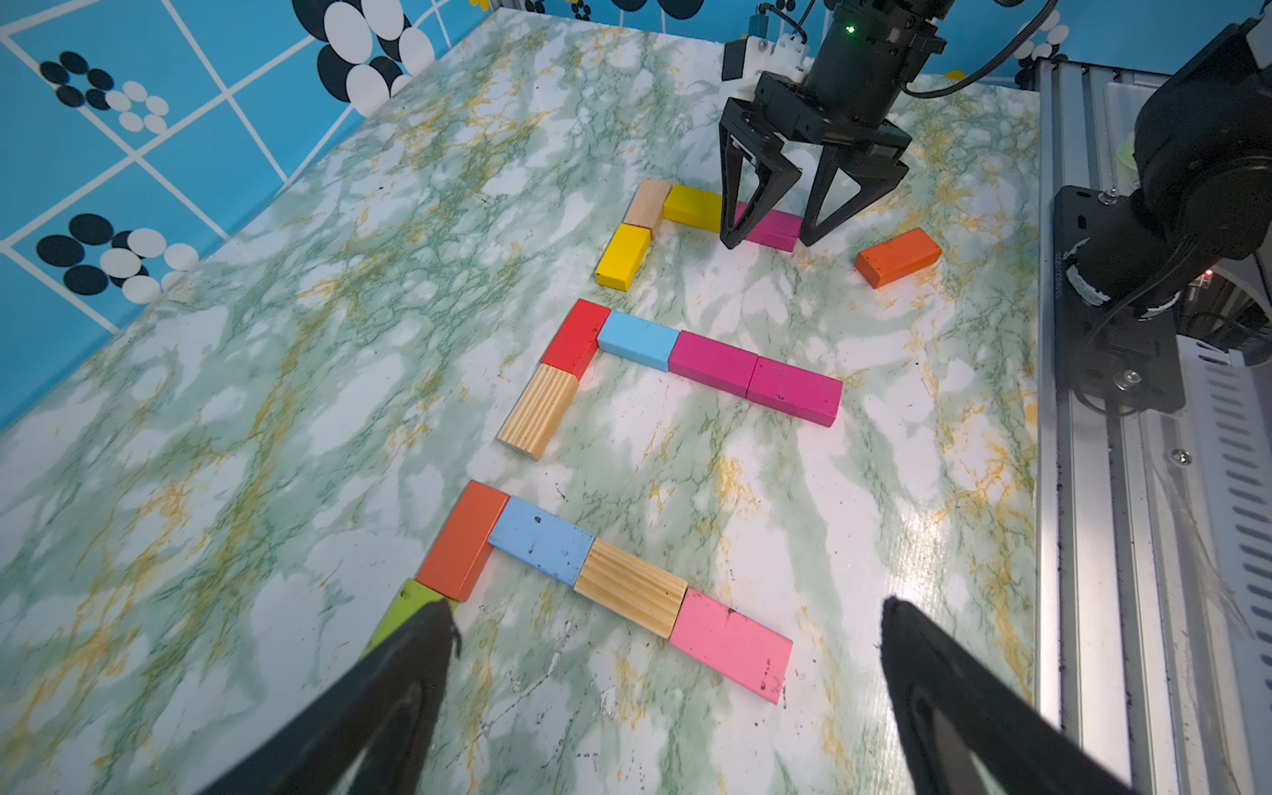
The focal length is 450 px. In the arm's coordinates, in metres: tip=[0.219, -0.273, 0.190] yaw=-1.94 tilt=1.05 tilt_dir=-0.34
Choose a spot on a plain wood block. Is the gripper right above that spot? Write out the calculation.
Plain wood block: pixel (625, 583)
Going straight down, the gripper lands at: (677, 660)
Error right in the image ≈ -0.029 m
Error up in the image ≈ 0.035 m
Image right, in the arm's axes = (cos(yaw), sin(yaw)) = (cos(-1.94), sin(-1.94)) = (-0.361, -0.933)
Image up, in the arm's axes = (-sin(yaw), cos(yaw)) = (0.933, -0.361)
Move = error right × image right + error up × image up = -0.029 × (-0.361, -0.933) + 0.035 × (0.933, -0.361) = (0.043, 0.014) m
Target = tip + move = (0.219, -0.273) + (0.043, 0.014) = (0.262, -0.259) m
Distance to move = √(0.043² + 0.014²) = 0.045 m
Lined up (within 0.02 m)? 0.045 ≥ 0.02, so no
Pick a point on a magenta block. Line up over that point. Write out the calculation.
Magenta block: pixel (792, 390)
Going straight down, the gripper lands at: (677, 660)
Error right in the image ≈ 0.084 m
Error up in the image ≈ 0.147 m
Image right, in the arm's axes = (cos(yaw), sin(yaw)) = (cos(-1.94), sin(-1.94)) = (-0.361, -0.933)
Image up, in the arm's axes = (-sin(yaw), cos(yaw)) = (0.933, -0.361)
Move = error right × image right + error up × image up = 0.084 × (-0.361, -0.933) + 0.147 × (0.933, -0.361) = (0.107, -0.131) m
Target = tip + move = (0.219, -0.273) + (0.107, -0.131) = (0.326, -0.404) m
Distance to move = √(0.107² + (-0.131)²) = 0.169 m
Already lined up (within 0.02 m)? 0.169 ≥ 0.02, so no
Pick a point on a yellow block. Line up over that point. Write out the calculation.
Yellow block: pixel (625, 255)
Going straight down, the gripper lands at: (677, 660)
Error right in the image ≈ -0.035 m
Error up in the image ≈ 0.274 m
Image right, in the arm's axes = (cos(yaw), sin(yaw)) = (cos(-1.94), sin(-1.94)) = (-0.361, -0.933)
Image up, in the arm's axes = (-sin(yaw), cos(yaw)) = (0.933, -0.361)
Move = error right × image right + error up × image up = -0.035 × (-0.361, -0.933) + 0.274 × (0.933, -0.361) = (0.268, -0.066) m
Target = tip + move = (0.219, -0.273) + (0.268, -0.066) = (0.487, -0.339) m
Distance to move = √(0.268² + (-0.066)²) = 0.276 m
Already lined up (within 0.02 m)? 0.276 ≥ 0.02, so no
